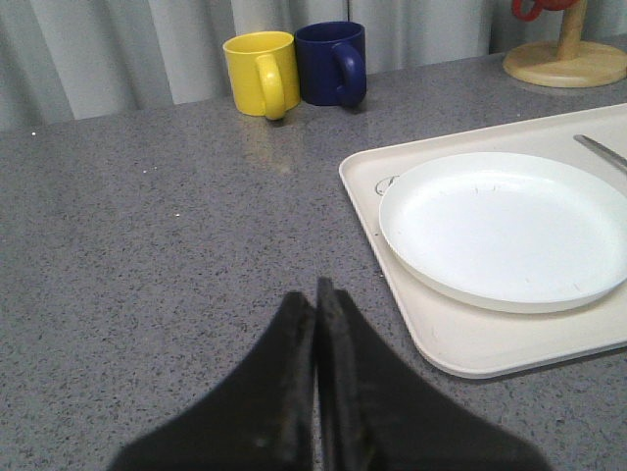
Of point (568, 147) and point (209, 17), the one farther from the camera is point (209, 17).
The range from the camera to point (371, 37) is 66.2 centimetres.
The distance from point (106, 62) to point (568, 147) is 56.6 centimetres.
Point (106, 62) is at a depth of 64.1 centimetres.
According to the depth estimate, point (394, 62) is 70.4 centimetres from the camera.
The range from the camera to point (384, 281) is 34.9 centimetres.
